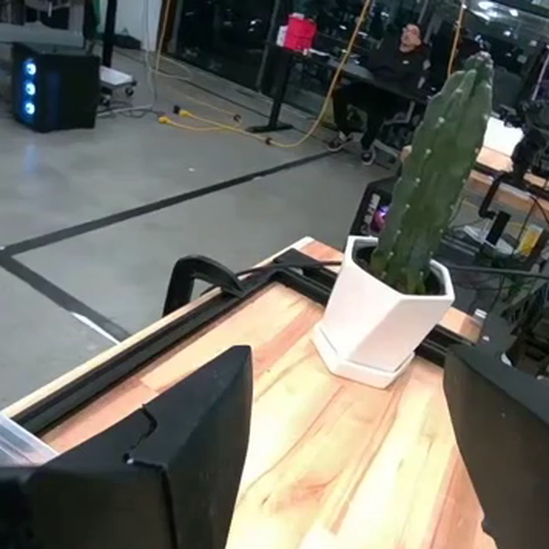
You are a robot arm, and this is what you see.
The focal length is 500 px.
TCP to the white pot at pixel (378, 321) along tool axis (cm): 40.8
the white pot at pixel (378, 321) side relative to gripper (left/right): right
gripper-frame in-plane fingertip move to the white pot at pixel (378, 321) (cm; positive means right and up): [6.2, -17.3]
